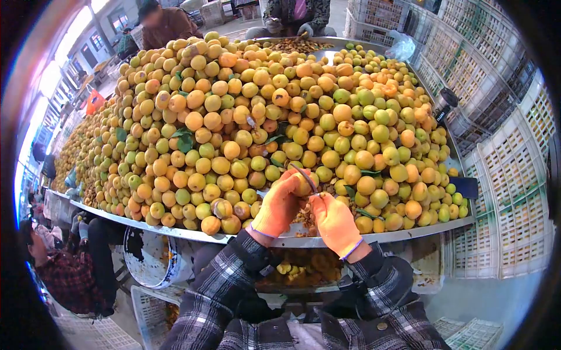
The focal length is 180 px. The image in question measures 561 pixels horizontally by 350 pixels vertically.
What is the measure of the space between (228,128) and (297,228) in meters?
0.35

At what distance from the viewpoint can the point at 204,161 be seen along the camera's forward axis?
0.42m

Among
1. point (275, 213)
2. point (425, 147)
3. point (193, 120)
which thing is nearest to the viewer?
point (275, 213)

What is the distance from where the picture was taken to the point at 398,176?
1.330 feet

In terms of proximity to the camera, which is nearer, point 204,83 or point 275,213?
point 275,213

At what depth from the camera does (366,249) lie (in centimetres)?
29.7

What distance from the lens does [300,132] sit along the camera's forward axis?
0.48 metres

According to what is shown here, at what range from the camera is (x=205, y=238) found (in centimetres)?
40.8

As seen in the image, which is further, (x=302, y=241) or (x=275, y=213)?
(x=302, y=241)

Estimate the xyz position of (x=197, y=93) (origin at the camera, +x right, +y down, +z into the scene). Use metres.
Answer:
(-0.234, -0.222, 0.381)

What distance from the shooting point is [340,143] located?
450 mm

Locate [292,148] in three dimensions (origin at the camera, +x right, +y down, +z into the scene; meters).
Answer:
(0.010, -0.086, 0.490)

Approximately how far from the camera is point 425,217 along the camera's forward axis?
16.30 inches

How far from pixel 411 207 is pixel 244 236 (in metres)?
0.42

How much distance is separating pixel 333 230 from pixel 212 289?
0.26 m

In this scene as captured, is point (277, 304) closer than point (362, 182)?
No

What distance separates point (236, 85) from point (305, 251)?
0.56 metres

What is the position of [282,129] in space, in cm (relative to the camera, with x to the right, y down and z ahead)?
(-1.6, -14.7, 51.8)

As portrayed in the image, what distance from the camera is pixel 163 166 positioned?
0.40 meters

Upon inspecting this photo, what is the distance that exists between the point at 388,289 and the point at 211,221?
41.8 cm

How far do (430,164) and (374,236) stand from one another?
31.5cm

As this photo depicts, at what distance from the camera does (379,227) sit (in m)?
0.41

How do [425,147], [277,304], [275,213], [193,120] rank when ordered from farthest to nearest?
1. [277,304]
2. [425,147]
3. [193,120]
4. [275,213]
